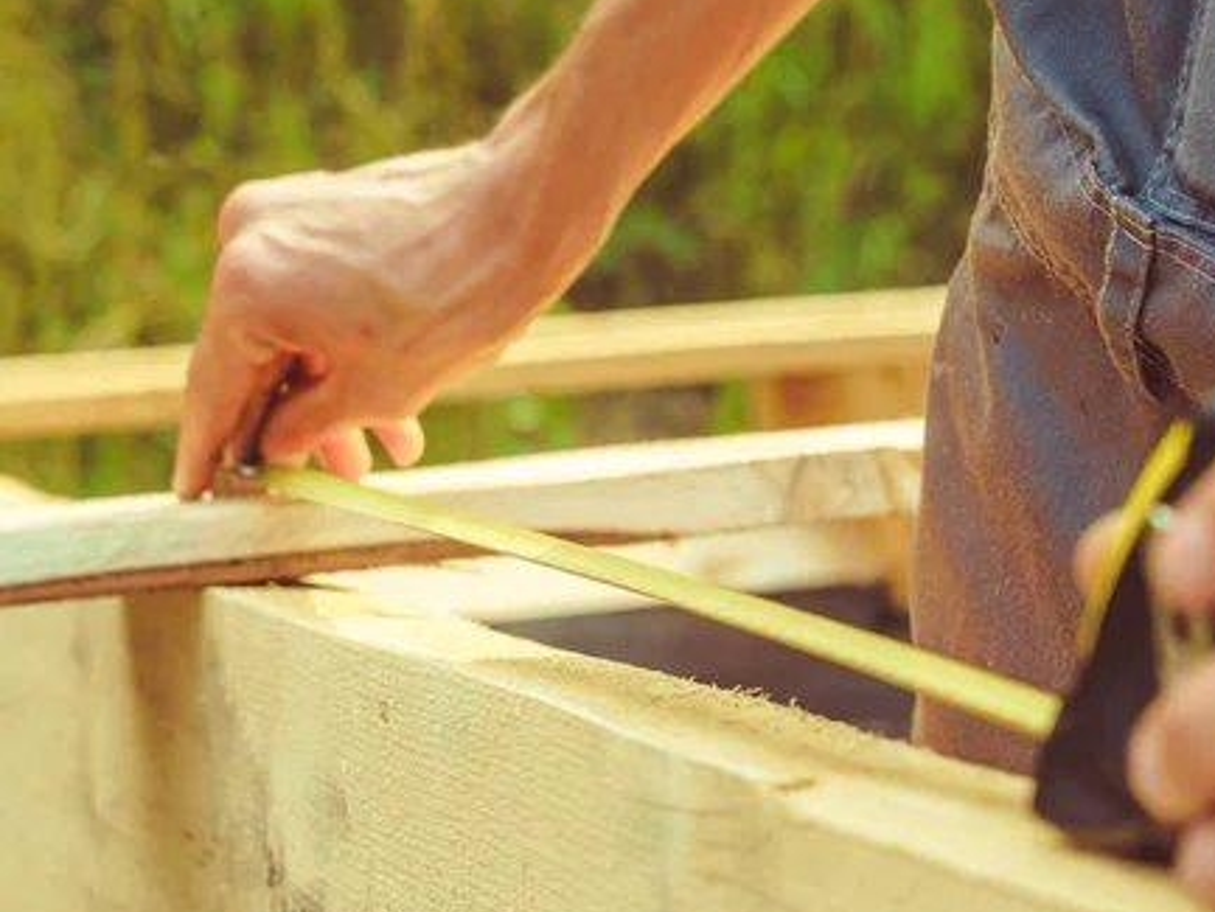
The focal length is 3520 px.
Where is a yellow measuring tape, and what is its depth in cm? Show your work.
Position in the image: (697, 601)
Opposite edges: (259, 472), (1056, 714)
Span in pixels = sqrt((1056 - 259)^2 + (714 - 472)^2) = 833 px
True span ≈ 28.0 cm
Depth = focal length * true span / span in pixels = 3520 * 28.0 / 833 = 118.3 cm
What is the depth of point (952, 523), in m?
1.749
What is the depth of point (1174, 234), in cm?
142.6
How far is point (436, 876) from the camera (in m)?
1.264
